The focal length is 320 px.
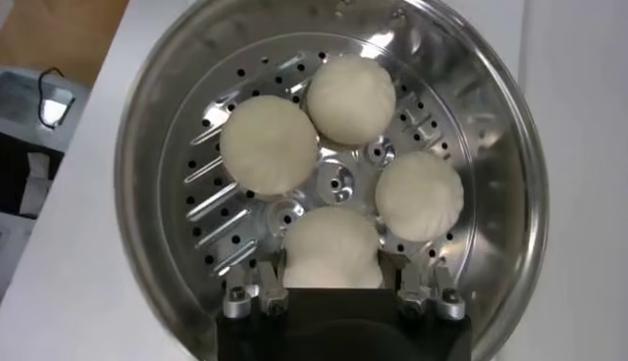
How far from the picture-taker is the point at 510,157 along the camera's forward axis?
262 mm

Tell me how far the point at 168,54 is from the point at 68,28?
1.269 m

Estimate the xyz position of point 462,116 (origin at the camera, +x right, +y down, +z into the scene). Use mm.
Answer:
(134, -61, 296)

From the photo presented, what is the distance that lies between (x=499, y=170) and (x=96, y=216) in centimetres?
41.9

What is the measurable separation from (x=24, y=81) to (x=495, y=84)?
1.109m

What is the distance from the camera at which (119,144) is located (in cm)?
18.3

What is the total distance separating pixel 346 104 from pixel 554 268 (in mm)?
358

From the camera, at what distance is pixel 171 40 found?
197 mm

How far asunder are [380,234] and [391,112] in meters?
0.104

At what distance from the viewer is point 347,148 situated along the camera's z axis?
0.934 feet

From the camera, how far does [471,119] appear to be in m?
0.288

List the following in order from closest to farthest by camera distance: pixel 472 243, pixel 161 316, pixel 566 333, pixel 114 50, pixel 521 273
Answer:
1. pixel 161 316
2. pixel 521 273
3. pixel 472 243
4. pixel 566 333
5. pixel 114 50

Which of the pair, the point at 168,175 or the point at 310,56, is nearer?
the point at 168,175

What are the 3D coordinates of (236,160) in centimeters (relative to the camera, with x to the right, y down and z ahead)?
(-5.6, -1.5, 22.4)

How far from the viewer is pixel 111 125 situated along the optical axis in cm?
38.3

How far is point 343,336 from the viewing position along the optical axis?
12.9cm

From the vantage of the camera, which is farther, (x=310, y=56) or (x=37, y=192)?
(x=37, y=192)

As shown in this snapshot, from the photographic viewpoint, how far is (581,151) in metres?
0.410

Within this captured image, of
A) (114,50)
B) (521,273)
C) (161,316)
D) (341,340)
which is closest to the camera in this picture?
(341,340)

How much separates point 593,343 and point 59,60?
1489 millimetres

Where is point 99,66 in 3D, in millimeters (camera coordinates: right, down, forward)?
(-747, -396, 1091)

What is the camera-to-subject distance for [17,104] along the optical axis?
83.4cm

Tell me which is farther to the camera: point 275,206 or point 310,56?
point 310,56
